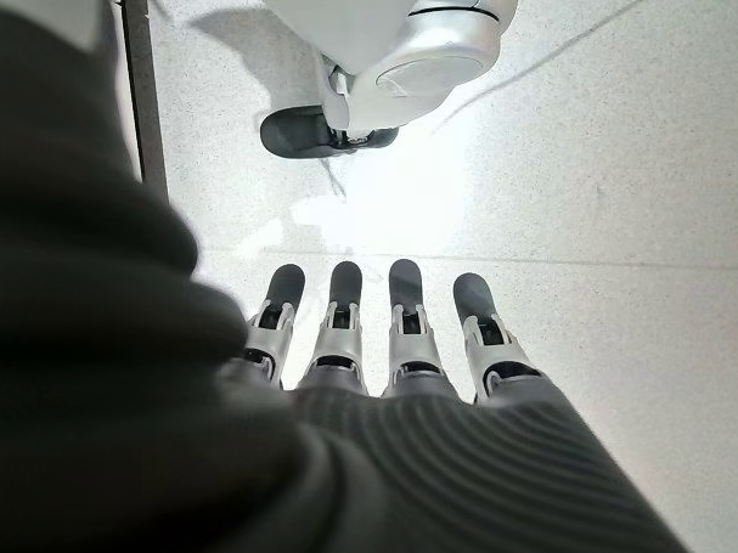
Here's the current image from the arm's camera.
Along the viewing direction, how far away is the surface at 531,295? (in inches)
Roughly 21.9 inches.
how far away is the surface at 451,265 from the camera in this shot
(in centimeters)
Roughly 54.2 centimeters.
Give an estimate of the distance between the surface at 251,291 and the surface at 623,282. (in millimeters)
Roughly 548 millimeters.
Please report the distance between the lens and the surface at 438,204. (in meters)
Roughly 0.518 meters.
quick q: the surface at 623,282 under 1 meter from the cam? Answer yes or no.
Yes.
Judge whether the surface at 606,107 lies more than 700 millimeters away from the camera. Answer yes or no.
No.
